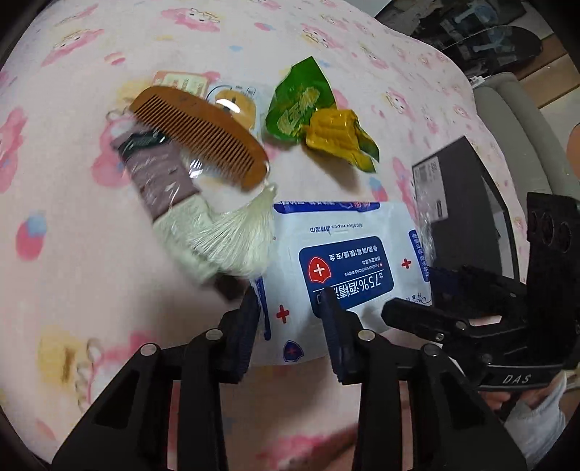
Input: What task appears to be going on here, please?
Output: Picking up a small item
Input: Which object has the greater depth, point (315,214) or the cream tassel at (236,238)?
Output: point (315,214)
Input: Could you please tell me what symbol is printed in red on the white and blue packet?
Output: A cross
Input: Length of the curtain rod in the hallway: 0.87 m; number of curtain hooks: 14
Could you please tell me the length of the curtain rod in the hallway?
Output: 0.87 m
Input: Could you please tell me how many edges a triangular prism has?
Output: Nine edges
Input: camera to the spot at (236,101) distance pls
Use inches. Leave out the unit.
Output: 6.4
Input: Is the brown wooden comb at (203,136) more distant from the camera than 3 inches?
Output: Yes
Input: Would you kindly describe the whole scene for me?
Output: A black gripper reaches over a pale fabric with pink cartoon prints, where a small group of items is lying. Among them are a brown comb, a cream tassel, a white and blue packet, and green and yellow wrapped items. A dark box stands on the right, next to some black equipment.
